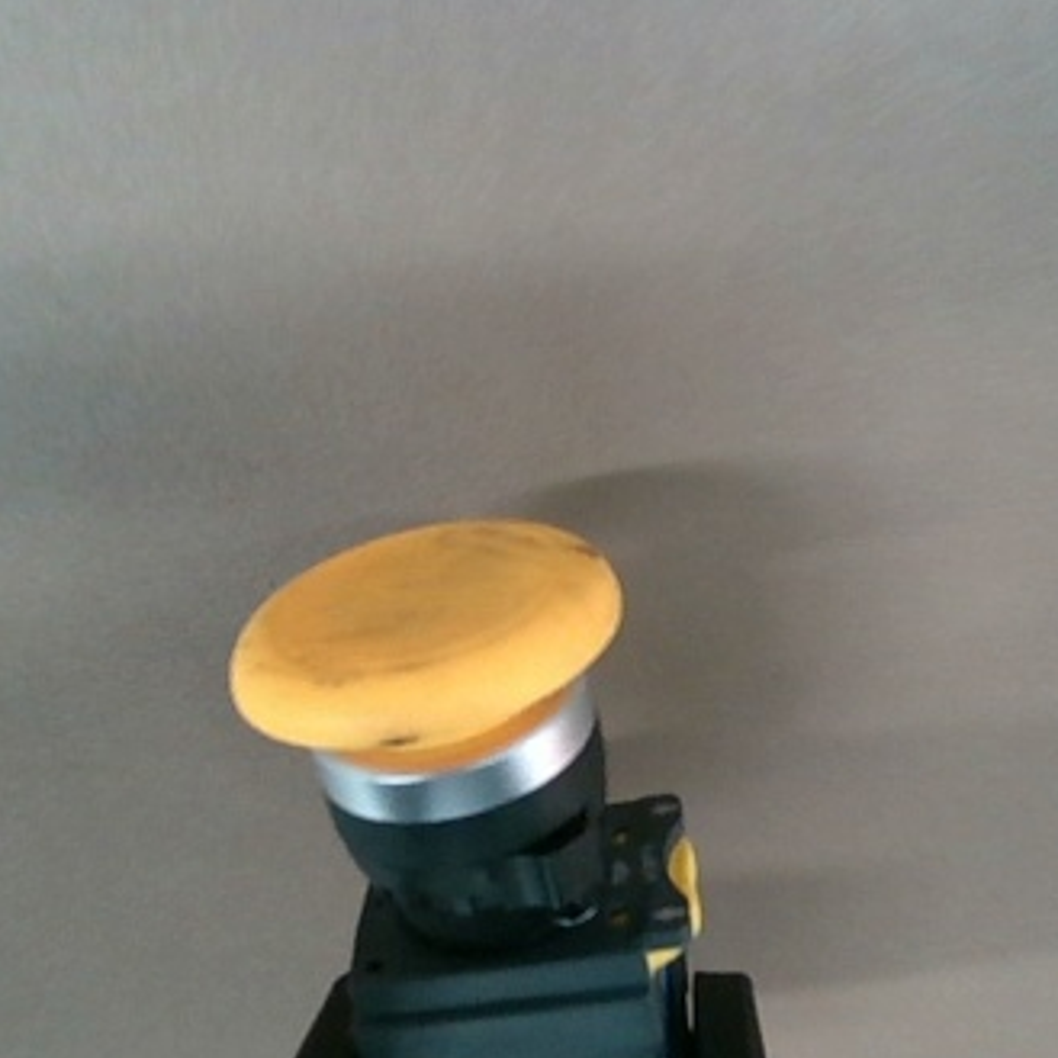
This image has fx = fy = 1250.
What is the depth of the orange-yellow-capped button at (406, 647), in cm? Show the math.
Actual span ~ 3.9 cm
Edge pixels: (233, 695), (620, 588)
Apparent span = sqrt((620 - 233)**2 + (695 - 588)**2) = 402 px
Distance from the camera = focal length * actual span / apparent span = 1250 * 3.9 / 402 = 12.1 cm
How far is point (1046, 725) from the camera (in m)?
0.172
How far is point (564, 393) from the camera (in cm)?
15.7
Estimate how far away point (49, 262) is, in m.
0.153
